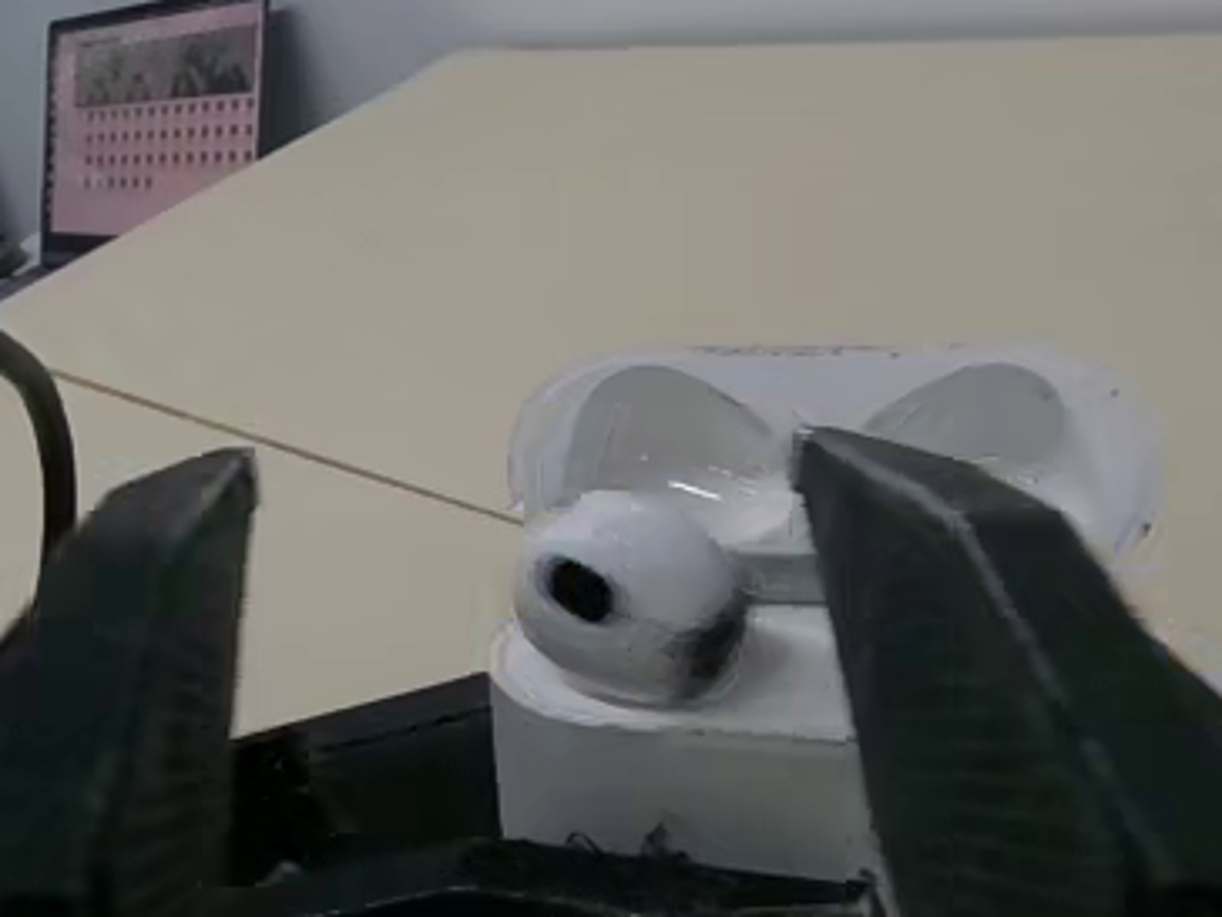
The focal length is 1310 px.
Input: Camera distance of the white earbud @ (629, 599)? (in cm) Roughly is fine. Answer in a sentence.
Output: From the lens, the white earbud @ (629, 599) is about 10cm away.
